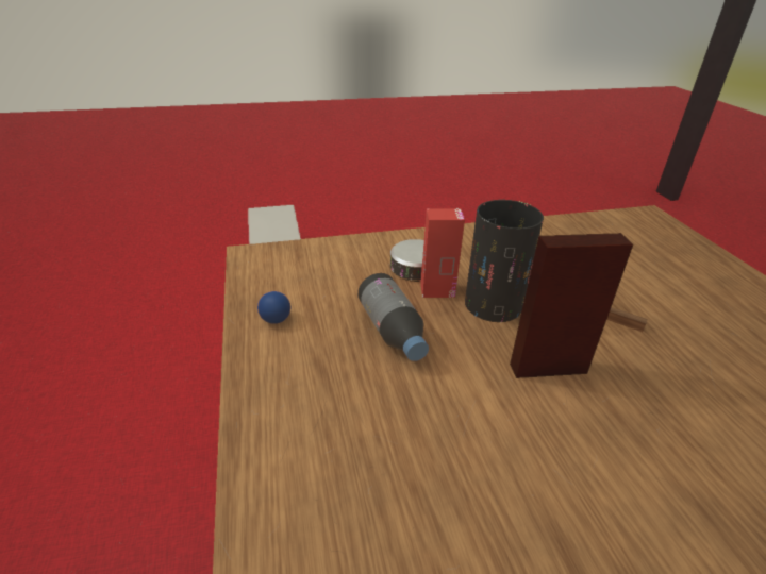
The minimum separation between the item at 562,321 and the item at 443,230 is 6 in.
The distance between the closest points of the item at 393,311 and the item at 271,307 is 4 in.
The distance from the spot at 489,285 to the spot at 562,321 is 5 in.
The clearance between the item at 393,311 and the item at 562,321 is 4 in.
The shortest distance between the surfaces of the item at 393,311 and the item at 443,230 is 2 in.
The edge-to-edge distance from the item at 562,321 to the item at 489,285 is 3 in.
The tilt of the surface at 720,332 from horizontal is 0°.
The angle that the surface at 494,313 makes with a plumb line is 1°.
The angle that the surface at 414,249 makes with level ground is 0°.
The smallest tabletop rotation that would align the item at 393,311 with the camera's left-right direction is 68°.
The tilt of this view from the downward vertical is 55°.
